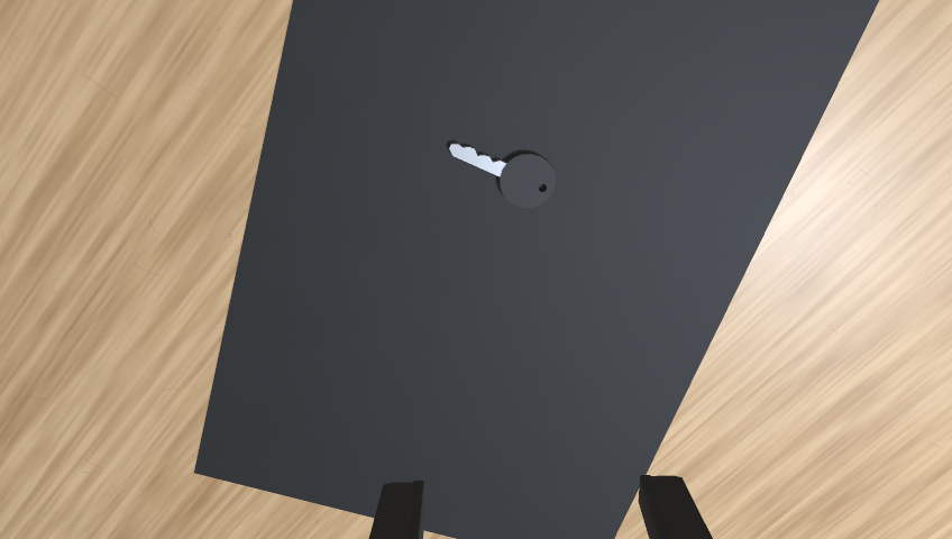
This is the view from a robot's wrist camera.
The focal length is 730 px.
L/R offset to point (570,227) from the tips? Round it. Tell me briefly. 4 cm to the right or so.
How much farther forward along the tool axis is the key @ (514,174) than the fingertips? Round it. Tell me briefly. Estimated 23 cm.
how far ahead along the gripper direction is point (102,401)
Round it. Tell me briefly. Looks like 23 cm.
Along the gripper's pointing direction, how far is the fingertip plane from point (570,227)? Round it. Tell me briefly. 24 cm more.
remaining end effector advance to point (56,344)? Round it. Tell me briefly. I'd say 24 cm.
